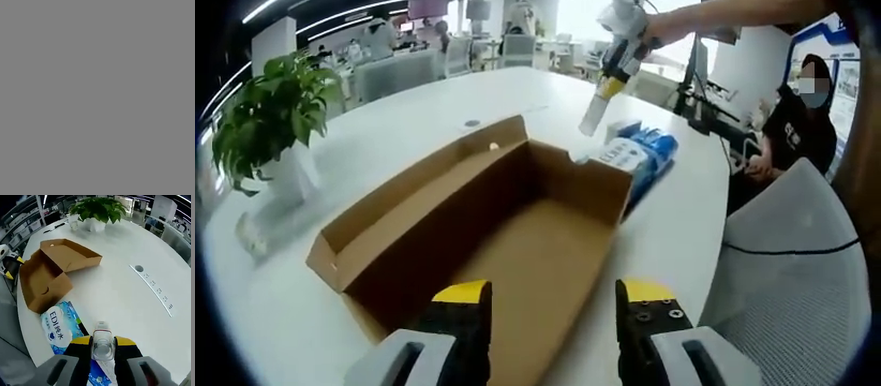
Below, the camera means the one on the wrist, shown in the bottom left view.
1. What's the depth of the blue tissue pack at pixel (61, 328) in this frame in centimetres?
17.3
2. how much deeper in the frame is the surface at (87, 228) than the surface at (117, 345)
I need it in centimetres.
48.2
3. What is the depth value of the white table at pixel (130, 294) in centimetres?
27.2
